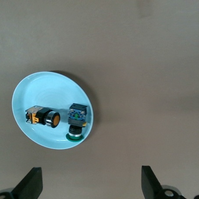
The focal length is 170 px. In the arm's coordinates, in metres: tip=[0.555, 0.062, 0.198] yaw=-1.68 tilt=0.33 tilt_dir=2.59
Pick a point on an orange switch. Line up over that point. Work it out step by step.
Orange switch: pixel (41, 117)
Spot straight below the gripper: (112, 98)
Gap right in the image: about -0.143 m
Gap up in the image: about -0.030 m
Image right, in the arm's axes = (cos(yaw), sin(yaw)) = (cos(-1.68), sin(-1.68)) = (-0.109, -0.994)
Image up, in the arm's axes = (-sin(yaw), cos(yaw)) = (0.994, -0.109)
Move = gap right * image right + gap up * image up = -0.143 * (-0.109, -0.994) + (-0.030) * (0.994, -0.109) = (-0.014, 0.145) m
Target = tip + move = (0.555, 0.062) + (-0.014, 0.145) = (0.541, 0.207) m
Length of the move = sqrt((-0.014)^2 + 0.145^2) = 0.146 m
Lined up to begin with (within 0.02 m)? 0.146 >= 0.02, so no
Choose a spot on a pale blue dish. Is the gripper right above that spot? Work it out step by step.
Pale blue dish: pixel (32, 93)
Spot straight below the gripper: (112, 98)
Gap right in the image: about -0.179 m
Gap up in the image: about 0.008 m
Image right, in the arm's axes = (cos(yaw), sin(yaw)) = (cos(-1.68), sin(-1.68)) = (-0.109, -0.994)
Image up, in the arm's axes = (-sin(yaw), cos(yaw)) = (0.994, -0.109)
Move = gap right * image right + gap up * image up = -0.179 * (-0.109, -0.994) + 0.008 * (0.994, -0.109) = (0.027, 0.177) m
Target = tip + move = (0.555, 0.062) + (0.027, 0.177) = (0.582, 0.239) m
Length of the move = sqrt(0.027^2 + 0.177^2) = 0.179 m
Lined up (within 0.02 m)? 0.179 >= 0.02, so no
